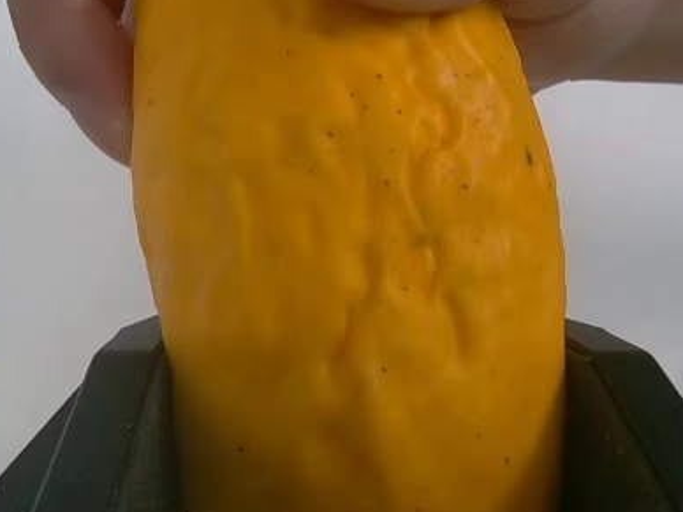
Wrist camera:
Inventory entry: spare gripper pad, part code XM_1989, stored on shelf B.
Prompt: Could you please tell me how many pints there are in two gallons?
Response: There are 16 pints in two gallons.

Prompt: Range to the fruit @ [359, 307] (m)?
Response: 0.068

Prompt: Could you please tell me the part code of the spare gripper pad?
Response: The part code is XM_1989.

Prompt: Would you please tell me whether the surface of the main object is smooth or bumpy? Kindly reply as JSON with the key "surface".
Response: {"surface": "bumpy"}

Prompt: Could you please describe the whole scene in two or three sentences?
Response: A hand at the top of the view holds a large orange-yellow object with a bumpy skin and small dark specks, which may be a fruit or a squash. Dark gripper fingers are partly visible on both sides near the bottom. The background is plain and pale.

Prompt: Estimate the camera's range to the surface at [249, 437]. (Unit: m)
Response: 0.072

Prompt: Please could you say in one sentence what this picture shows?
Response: The picture shows a close-up of a speckled orange-yellow object, possibly a fruit or squash, held by a hand between dark gripper fingers.

